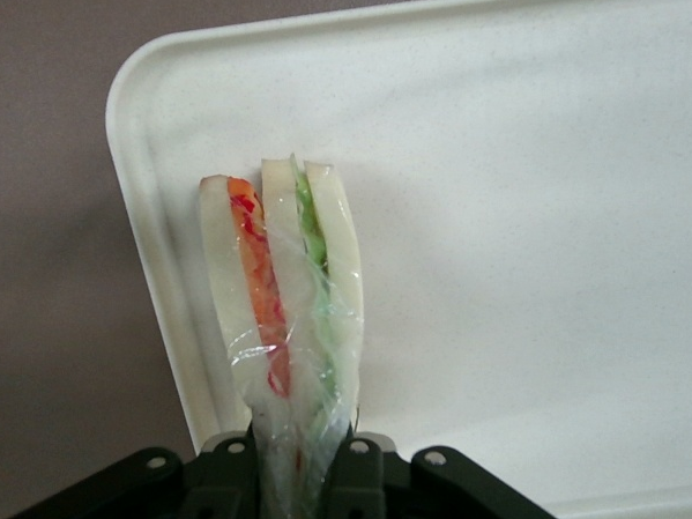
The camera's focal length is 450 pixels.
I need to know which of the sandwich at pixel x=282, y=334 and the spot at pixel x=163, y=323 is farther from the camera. spot at pixel x=163, y=323
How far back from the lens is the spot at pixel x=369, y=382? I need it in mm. 211
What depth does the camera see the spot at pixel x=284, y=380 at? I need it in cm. 12.8
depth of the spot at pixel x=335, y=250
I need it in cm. 15.3
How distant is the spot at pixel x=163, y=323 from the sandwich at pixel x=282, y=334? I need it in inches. 3.3
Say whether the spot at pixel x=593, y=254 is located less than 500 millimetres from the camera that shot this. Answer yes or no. yes
